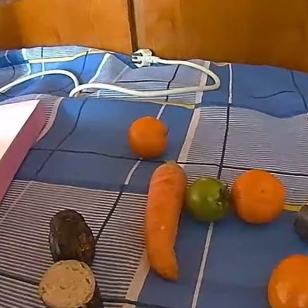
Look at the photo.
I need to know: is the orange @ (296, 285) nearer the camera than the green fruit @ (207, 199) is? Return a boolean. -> True
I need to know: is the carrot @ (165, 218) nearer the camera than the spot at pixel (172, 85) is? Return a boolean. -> True
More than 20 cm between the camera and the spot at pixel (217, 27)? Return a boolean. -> True
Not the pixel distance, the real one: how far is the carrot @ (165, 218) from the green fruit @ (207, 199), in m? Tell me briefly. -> From the carrot @ (165, 218) to the green fruit @ (207, 199) it is 0.032 m.
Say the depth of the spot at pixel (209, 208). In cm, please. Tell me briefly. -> The spot at pixel (209, 208) appears at a camera distance of 23.1 cm.
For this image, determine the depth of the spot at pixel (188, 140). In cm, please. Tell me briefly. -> Seen from the camera, the spot at pixel (188, 140) lies at a depth of 34.1 cm.
